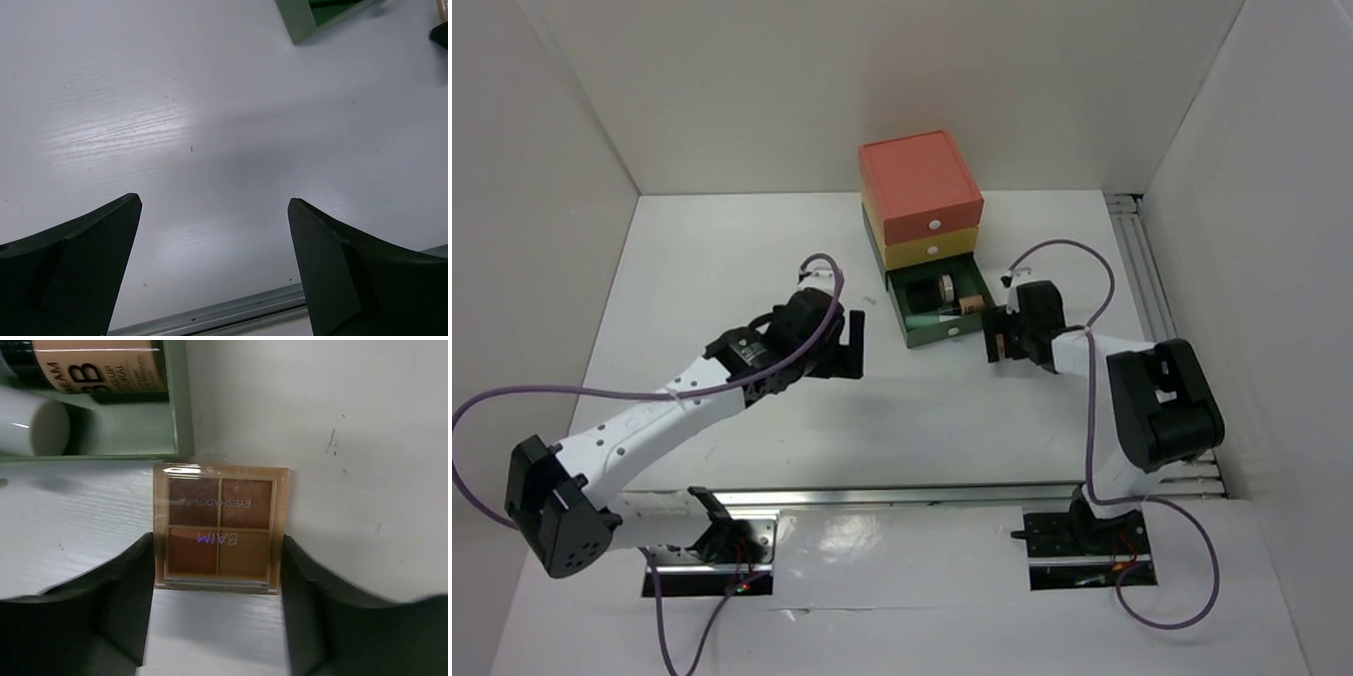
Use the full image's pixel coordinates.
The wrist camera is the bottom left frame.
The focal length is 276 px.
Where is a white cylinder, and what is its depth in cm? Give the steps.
Pixel: (35, 424)
Endpoints: (35, 395), (35, 455)
Apparent size = 455 - 395 = 60 px
Physical size: about 2.6 cm
Distance = focal length * physical size / apparent size = 276 * 2.6 / 60 = 12.0 cm
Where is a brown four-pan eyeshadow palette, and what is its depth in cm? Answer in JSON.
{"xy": [220, 526], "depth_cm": 13.4}
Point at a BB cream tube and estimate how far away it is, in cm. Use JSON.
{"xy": [105, 369], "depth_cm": 11.0}
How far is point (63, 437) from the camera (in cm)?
13.4
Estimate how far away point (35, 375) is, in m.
0.115
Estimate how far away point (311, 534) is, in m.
0.152
